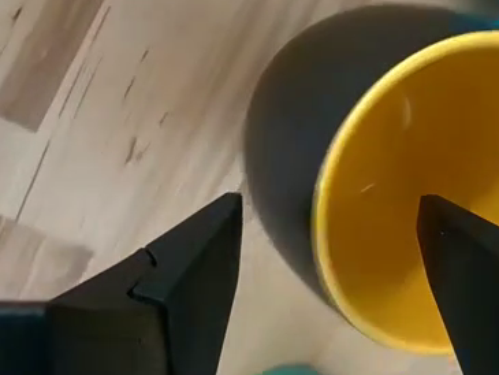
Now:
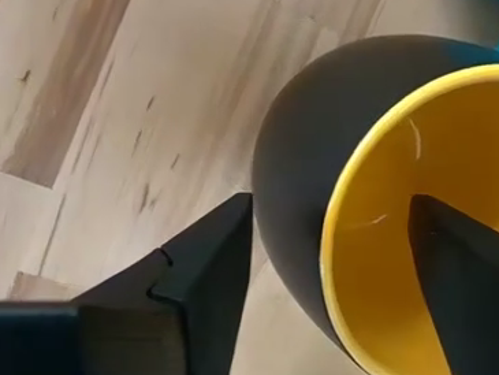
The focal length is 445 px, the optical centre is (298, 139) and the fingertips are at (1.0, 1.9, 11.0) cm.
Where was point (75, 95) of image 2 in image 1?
[68, 36]
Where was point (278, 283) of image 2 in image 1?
[264, 241]
